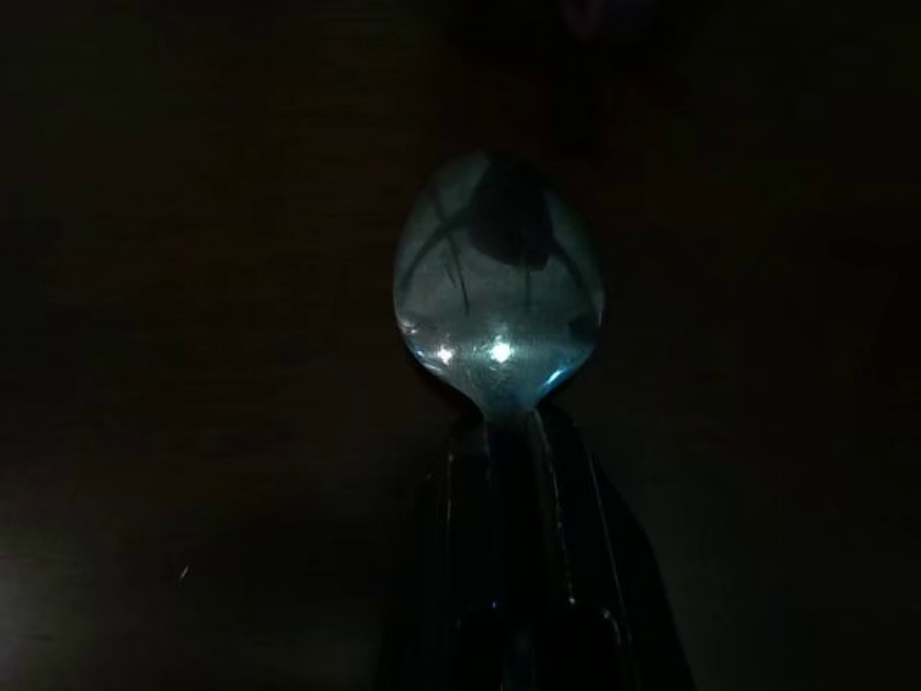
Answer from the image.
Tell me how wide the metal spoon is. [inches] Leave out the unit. 1.5
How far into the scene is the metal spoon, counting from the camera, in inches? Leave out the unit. 3.9
